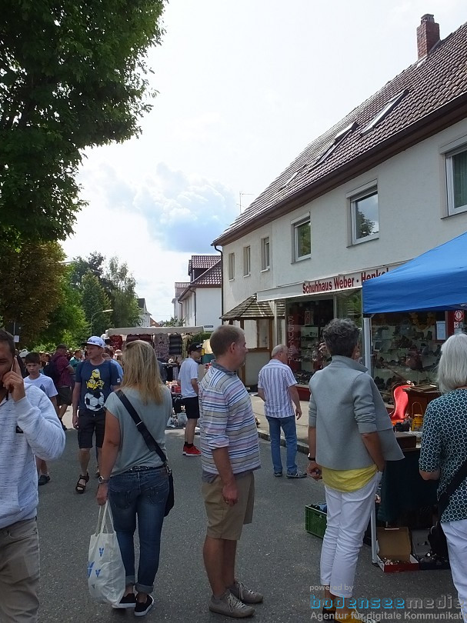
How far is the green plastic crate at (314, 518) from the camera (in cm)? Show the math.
Edges: (321, 502), (321, 539)
Real size ≈ 33.1 cm
Size in pixels = 539 − 502 = 37 px
Focal length ≈ 570 px
Distance = focal length × real size ÷ size in pixels = 570 × 33.1 ÷ 37 = 509.9 cm
